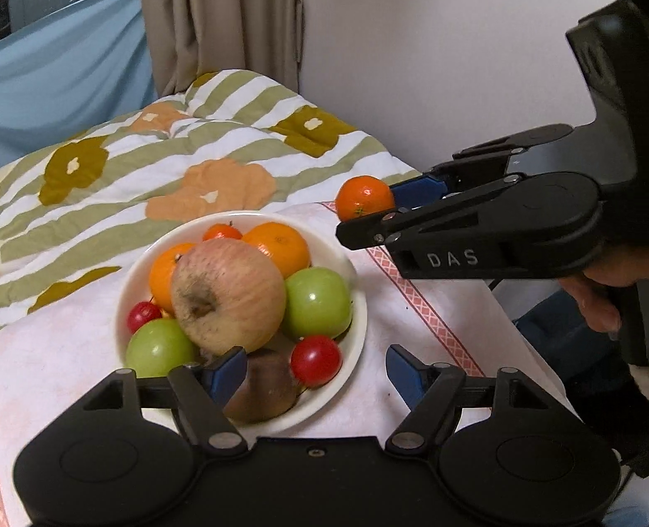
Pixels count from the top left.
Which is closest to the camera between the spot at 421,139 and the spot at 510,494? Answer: the spot at 510,494
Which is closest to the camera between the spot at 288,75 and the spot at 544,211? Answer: the spot at 544,211
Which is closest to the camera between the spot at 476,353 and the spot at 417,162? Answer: the spot at 476,353
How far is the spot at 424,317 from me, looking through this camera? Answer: 263 millimeters
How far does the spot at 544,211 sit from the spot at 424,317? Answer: 196 millimeters
